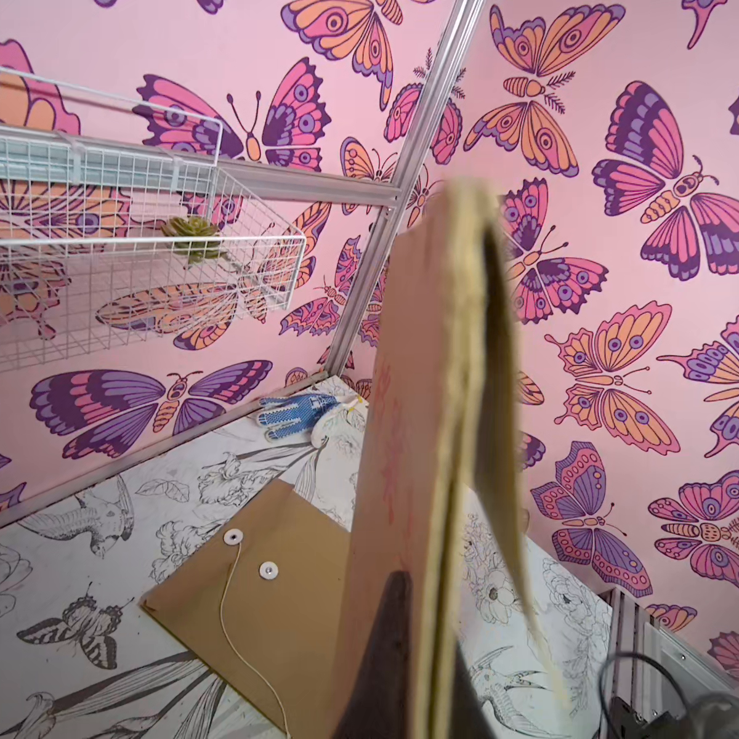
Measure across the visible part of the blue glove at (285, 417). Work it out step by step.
Real size ≈ 12.8 cm
Opposite edges: (257, 420), (325, 413)
Apparent size = sqrt((325 - 257)^2 + (420 - 413)^2) = 68 px
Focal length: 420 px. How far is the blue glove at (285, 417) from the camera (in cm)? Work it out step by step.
Distance from the camera = focal length * real size / apparent size = 420 * 12.8 / 68 = 79.1 cm
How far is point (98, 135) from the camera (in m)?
0.385
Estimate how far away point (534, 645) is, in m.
0.628
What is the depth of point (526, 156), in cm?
69.6
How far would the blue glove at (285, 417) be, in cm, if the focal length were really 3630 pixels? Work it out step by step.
Distance from the camera = focal length * real size / apparent size = 3630 * 12.8 / 68 = 683.3 cm
